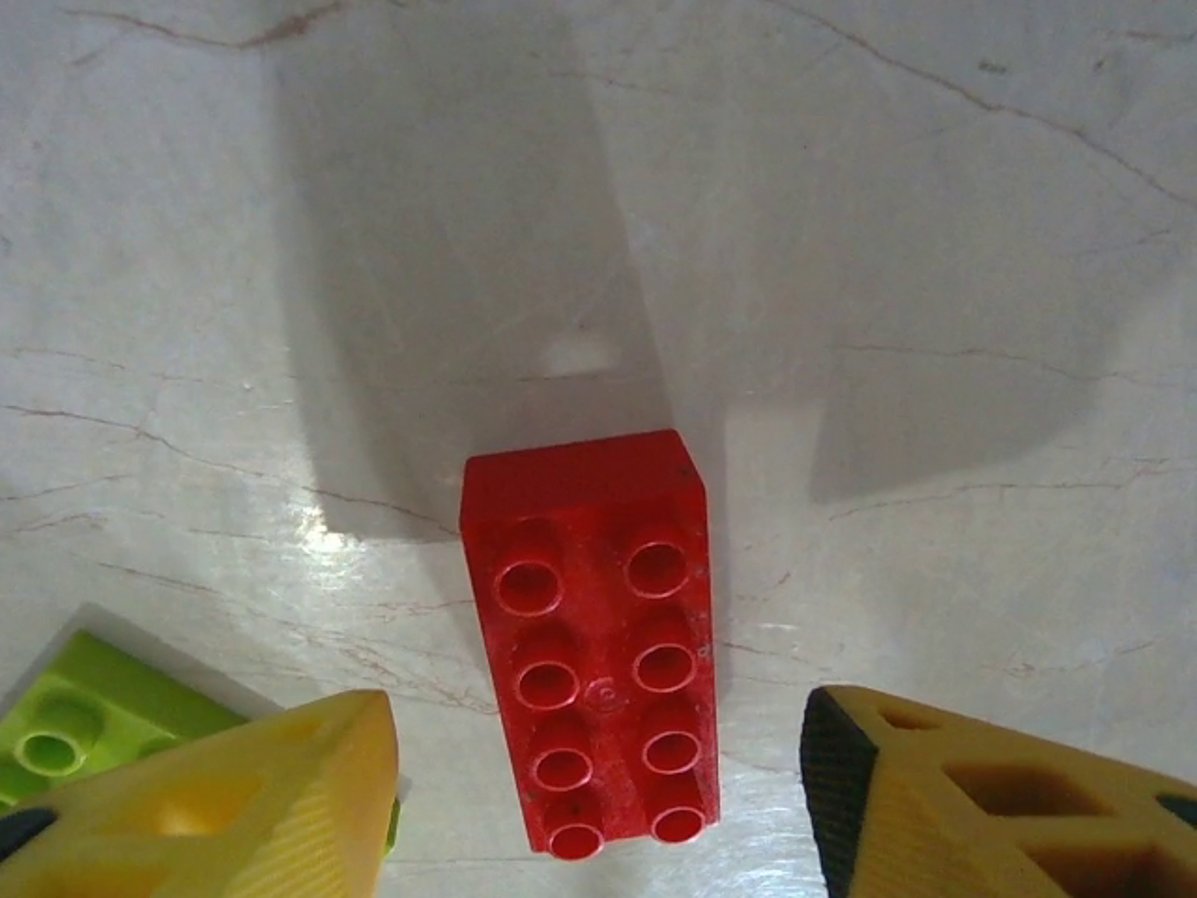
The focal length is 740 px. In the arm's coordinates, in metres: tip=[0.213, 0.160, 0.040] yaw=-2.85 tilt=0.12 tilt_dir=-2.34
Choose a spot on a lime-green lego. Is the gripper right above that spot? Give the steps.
Lime-green lego: at (101, 709)
Where the gripper would land: (593, 678)
Gap right in the picture ≈ -0.074 m
Gap up in the picture ≈ -0.009 m
Picture right, in the arm's axes = (cos(yaw), sin(yaw)) = (cos(-2.85), sin(-2.85)) = (-0.958, -0.287)
Picture up, in the arm's axes = (-sin(yaw), cos(yaw)) = (0.287, -0.958)
Move = gap right × picture right + gap up × picture up = -0.074 × (-0.958, -0.287) + (-0.009) × (0.287, -0.958) = (0.068, 0.030) m
New position = tip + move = (0.213, 0.160) + (0.068, 0.030) = (0.281, 0.190) m
Distance to move = √(0.068² + 0.030²) = 0.074 m
Lined up (within 0.02 m)? 0.074 ≥ 0.02, so no
